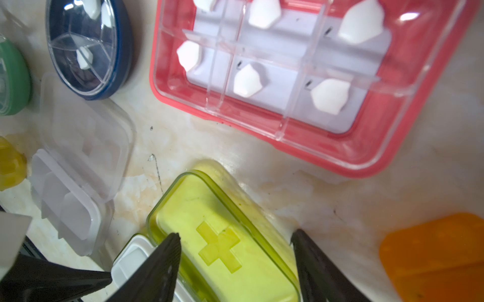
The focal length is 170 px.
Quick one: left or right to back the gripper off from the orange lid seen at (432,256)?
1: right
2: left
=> 2: left
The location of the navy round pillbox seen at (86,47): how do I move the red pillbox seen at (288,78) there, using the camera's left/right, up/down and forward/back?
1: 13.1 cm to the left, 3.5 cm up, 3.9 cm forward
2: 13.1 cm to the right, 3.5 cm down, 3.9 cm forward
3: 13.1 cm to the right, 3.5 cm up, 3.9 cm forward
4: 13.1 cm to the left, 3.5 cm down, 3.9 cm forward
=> 1: 13.1 cm to the left, 3.5 cm up, 3.9 cm forward
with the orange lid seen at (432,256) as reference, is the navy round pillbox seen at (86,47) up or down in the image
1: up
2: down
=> 1: up
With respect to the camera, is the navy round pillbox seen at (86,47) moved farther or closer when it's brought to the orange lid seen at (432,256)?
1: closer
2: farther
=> 1: closer
